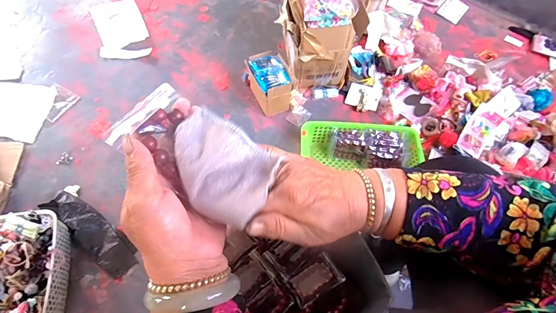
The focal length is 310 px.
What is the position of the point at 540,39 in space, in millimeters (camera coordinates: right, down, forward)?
(979, -438, 1164)

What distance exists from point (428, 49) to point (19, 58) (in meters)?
1.40

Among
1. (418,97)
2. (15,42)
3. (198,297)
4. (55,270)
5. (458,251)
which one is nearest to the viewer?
(198,297)

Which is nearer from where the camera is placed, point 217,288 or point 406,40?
point 217,288

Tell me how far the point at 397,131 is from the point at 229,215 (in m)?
0.75

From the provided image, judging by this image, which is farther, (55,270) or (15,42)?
(15,42)

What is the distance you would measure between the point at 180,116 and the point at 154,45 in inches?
37.91

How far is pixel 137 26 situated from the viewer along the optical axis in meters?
1.14

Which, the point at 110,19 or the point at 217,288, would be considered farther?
the point at 110,19

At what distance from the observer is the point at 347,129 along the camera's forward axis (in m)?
0.88

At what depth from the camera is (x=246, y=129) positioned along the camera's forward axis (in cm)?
97.2

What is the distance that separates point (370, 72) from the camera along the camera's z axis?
1.04m

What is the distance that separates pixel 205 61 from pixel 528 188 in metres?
0.99

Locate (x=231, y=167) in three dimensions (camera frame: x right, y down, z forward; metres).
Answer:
(-0.040, 0.009, 0.265)

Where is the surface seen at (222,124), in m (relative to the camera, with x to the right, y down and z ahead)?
(-0.049, -0.028, 0.273)

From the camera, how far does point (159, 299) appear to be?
234 millimetres

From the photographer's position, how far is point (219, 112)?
968 mm

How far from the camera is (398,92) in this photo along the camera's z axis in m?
1.00

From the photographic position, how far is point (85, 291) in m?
0.72

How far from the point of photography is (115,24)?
45.31 inches

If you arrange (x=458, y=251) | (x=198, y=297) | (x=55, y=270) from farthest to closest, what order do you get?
(x=55, y=270), (x=458, y=251), (x=198, y=297)

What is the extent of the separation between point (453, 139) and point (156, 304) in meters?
0.89

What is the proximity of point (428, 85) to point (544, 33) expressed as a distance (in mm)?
616
